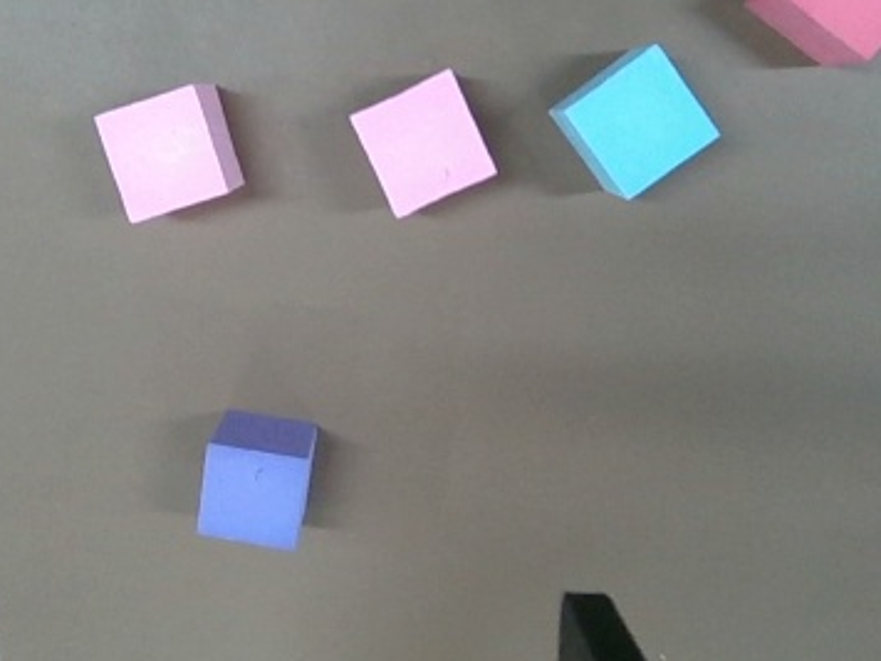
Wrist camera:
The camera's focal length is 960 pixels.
In reality, the light blue block @ (634, 125) is 6.6 centimetres wide.
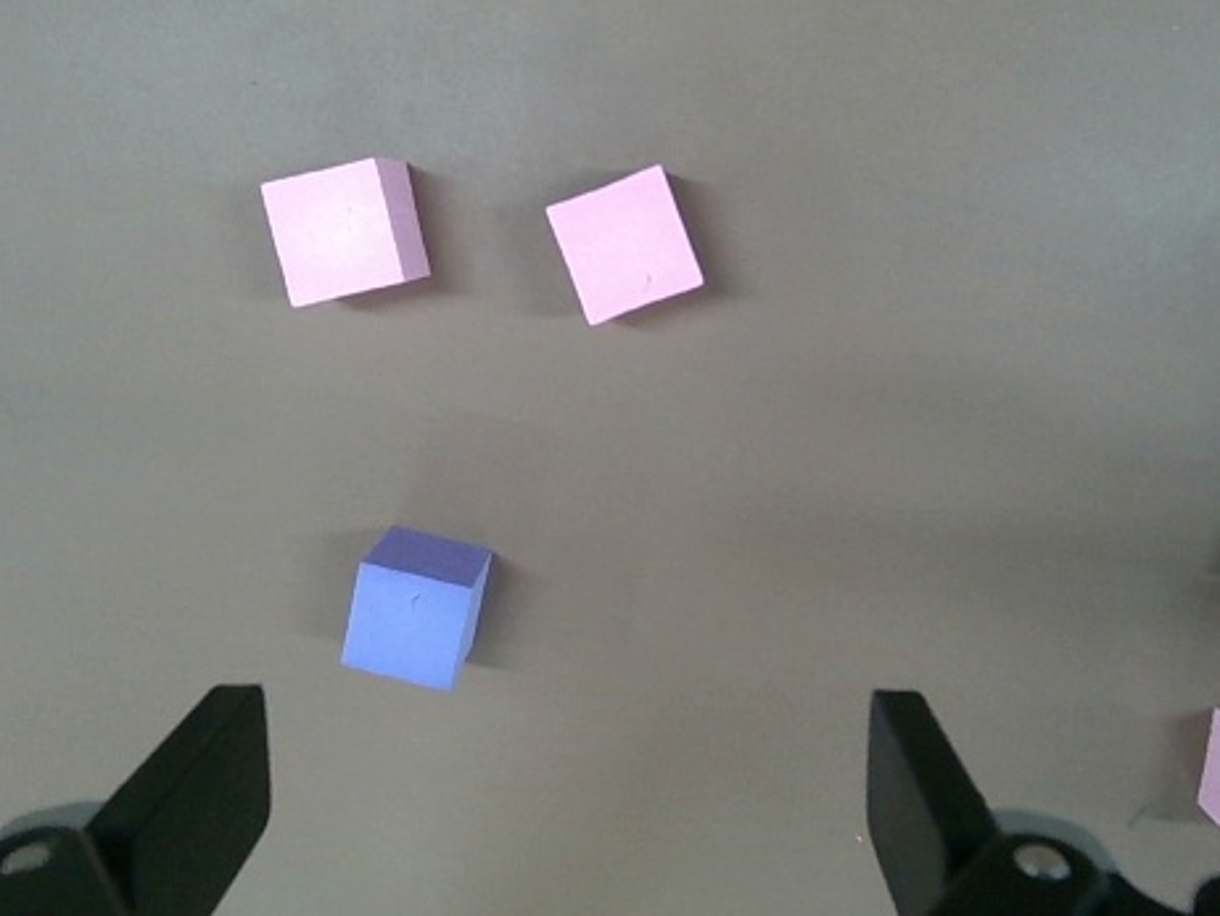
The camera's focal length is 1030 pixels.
In reality, the pink block @ (627, 246) is 5.9 centimetres wide.
